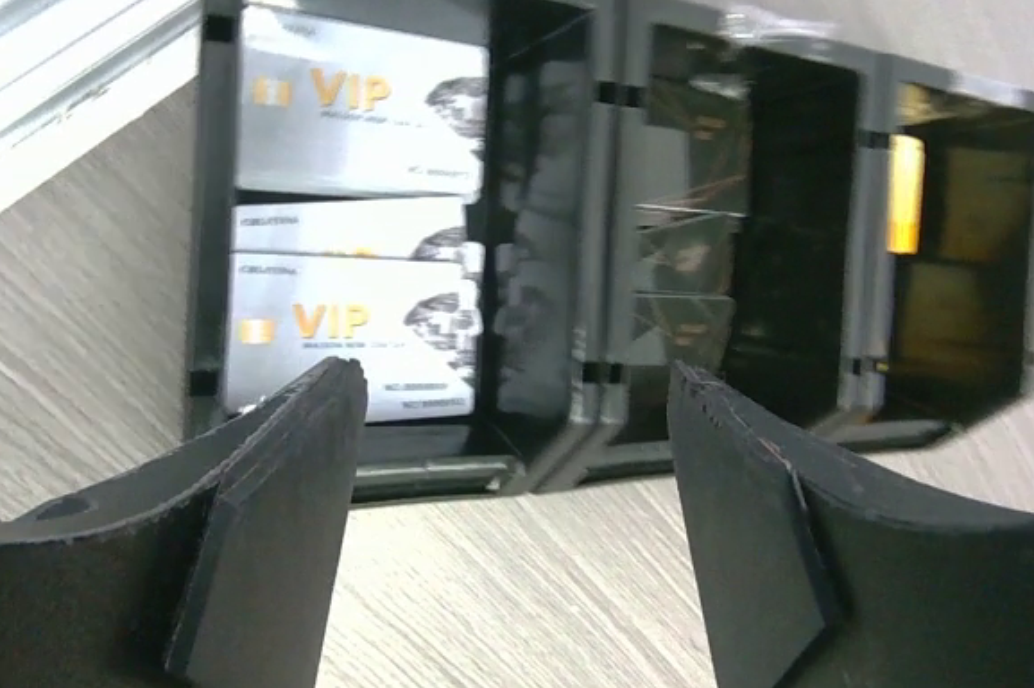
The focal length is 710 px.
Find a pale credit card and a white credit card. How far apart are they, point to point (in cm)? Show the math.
Pale credit card: at (423, 228), depth: about 26.6 cm
White credit card: at (352, 111), depth: about 24.3 cm
Difference in the image plane: about 4.4 cm
Depth difference = 26.6 - 24.3 = 2.3 cm
Straight-line distance = sqrt(difference in the image plane^2 + depth difference^2) = sqrt(4.4^2 + 2.3^2) = 5.0 cm
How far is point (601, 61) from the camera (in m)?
0.219
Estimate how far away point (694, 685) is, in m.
0.352
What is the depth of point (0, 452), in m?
0.224
